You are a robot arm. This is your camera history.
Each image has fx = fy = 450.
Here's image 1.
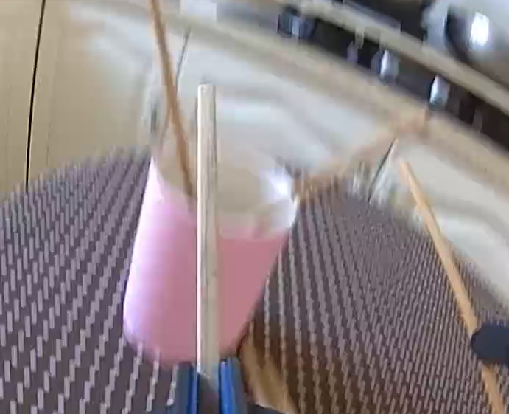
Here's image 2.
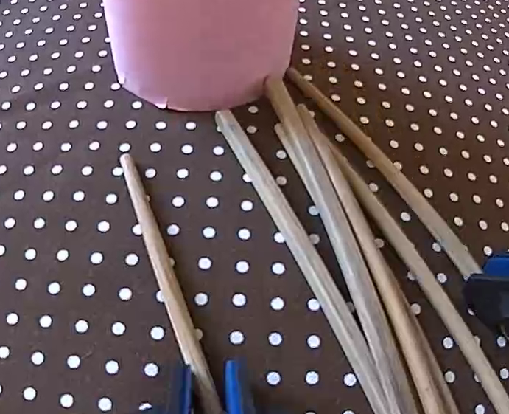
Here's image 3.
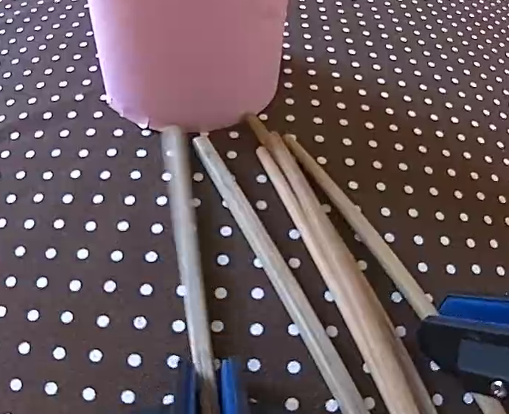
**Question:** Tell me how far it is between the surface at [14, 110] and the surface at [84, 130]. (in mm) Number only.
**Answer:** 43

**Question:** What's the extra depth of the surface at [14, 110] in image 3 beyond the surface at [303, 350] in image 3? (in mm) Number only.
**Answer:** 55

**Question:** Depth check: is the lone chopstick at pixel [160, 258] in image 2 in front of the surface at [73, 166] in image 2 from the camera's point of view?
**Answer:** yes

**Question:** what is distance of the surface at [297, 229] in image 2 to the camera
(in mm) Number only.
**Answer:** 151

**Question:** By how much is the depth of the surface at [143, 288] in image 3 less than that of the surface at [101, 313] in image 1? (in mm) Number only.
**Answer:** 133

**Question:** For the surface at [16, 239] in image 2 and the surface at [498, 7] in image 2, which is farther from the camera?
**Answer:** surface at [498, 7] in image 2

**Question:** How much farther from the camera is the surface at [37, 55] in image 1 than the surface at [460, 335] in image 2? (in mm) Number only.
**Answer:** 804

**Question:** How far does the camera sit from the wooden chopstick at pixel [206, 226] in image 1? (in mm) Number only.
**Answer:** 140

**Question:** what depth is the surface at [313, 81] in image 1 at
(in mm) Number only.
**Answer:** 718

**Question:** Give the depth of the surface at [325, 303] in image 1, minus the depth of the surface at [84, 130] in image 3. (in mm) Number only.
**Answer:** 176

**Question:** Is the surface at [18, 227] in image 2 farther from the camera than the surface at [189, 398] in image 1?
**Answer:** yes

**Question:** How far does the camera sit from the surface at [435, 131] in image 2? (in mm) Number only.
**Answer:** 200

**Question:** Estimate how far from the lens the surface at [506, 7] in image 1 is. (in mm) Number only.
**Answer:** 984

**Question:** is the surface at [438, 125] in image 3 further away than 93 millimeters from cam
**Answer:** yes

